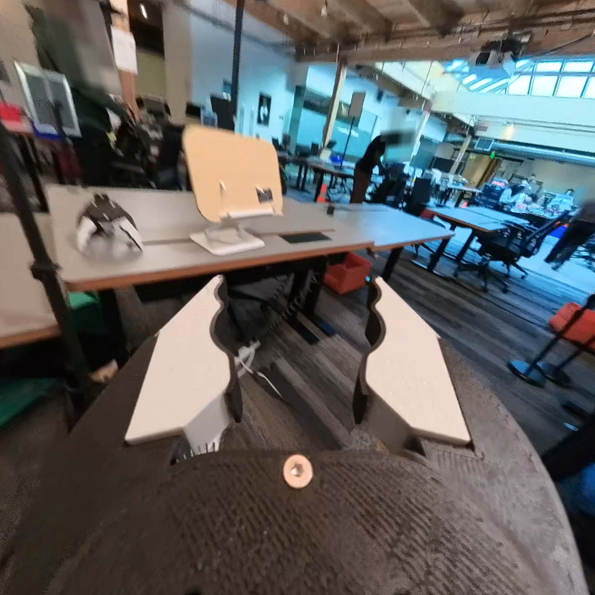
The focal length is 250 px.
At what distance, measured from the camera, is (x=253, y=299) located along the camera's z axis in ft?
5.89

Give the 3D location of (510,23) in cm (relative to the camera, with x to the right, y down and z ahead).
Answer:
(324.6, -417.4, 379.7)

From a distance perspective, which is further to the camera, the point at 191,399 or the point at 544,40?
the point at 544,40

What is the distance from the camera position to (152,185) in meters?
2.21

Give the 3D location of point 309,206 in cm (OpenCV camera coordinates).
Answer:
(7.8, -59.6, 163.5)

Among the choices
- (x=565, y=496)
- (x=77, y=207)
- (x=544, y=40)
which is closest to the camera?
(x=77, y=207)

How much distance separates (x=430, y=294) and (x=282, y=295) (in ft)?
5.67

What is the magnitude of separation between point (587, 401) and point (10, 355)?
329.0 cm

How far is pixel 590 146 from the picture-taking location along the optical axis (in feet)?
15.60

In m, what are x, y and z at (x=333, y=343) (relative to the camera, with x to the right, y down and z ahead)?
(0.255, 0.325, 1.761)

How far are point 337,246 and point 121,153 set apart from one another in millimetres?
2253

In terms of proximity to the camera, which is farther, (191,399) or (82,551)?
(191,399)

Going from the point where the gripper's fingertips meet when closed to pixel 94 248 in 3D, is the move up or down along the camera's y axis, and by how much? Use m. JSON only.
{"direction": "up", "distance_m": 0.120}

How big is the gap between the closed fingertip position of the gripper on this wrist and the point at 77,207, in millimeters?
1102

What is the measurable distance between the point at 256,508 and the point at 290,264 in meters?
1.01

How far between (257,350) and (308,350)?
34.1cm

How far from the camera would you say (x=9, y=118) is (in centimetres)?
200.0

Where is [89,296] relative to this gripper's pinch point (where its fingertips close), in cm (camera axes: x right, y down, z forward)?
(-100.4, 0.9, 105.3)

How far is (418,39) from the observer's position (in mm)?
4825

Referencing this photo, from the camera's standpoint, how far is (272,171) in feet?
2.82

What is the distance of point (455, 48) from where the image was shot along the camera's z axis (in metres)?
4.46

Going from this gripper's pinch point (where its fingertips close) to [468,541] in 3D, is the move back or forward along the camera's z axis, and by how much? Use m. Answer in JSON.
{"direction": "back", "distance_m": 0.111}

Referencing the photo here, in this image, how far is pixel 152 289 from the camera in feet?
2.33

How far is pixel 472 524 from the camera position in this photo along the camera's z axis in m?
0.04

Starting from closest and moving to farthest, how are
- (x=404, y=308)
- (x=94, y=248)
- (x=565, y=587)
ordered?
(x=565, y=587) < (x=404, y=308) < (x=94, y=248)

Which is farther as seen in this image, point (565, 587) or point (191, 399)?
point (191, 399)

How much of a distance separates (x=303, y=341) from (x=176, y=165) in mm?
1947
